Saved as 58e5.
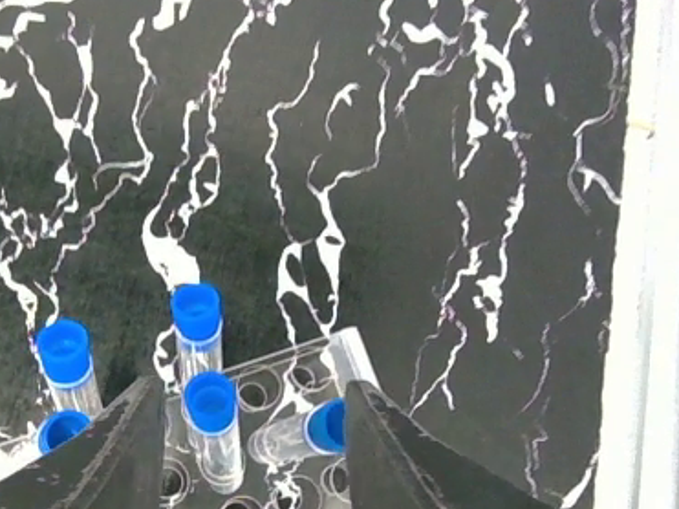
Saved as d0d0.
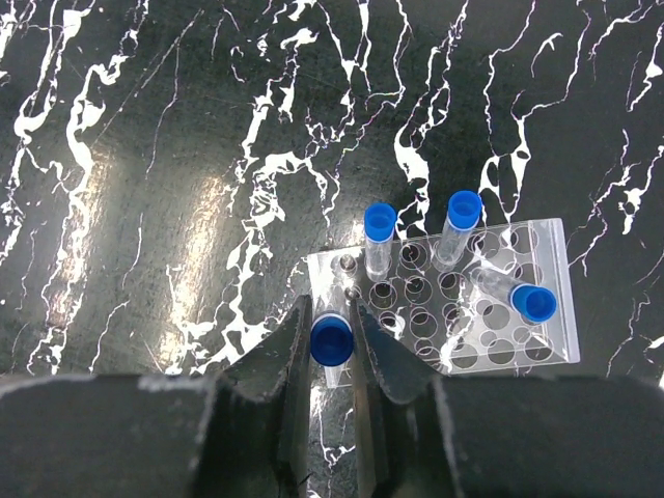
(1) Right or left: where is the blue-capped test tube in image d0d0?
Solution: Right
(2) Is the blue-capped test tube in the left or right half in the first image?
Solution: Left
